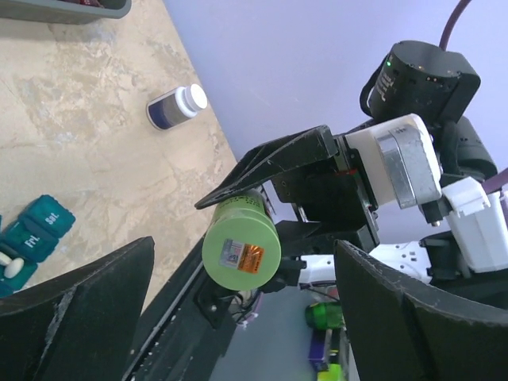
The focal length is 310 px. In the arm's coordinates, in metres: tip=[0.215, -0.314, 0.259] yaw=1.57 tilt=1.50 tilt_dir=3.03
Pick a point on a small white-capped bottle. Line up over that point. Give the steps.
Small white-capped bottle: pixel (176, 107)
Spot straight below the gripper: left of the picture
Offset right in the picture ≈ 0.090 m
Offset up in the picture ≈ 0.304 m
Picture right, in the arm's axes = (cos(yaw), sin(yaw)) = (cos(1.57), sin(1.57)) = (0.001, 1.000)
Picture up, in the arm's axes = (-sin(yaw), cos(yaw)) = (-1.000, 0.001)
Move = offset right × picture right + offset up × picture up = 0.090 × (0.001, 1.000) + 0.304 × (-1.000, 0.001) = (-0.304, 0.090) m
New position = tip + move = (0.215, -0.314) + (-0.304, 0.090) = (-0.089, -0.224) m
Distance to move = √((-0.304)² + 0.090²) = 0.317 m
Lined up before the move (within 0.02 m)? 0.317 ≥ 0.02, so no
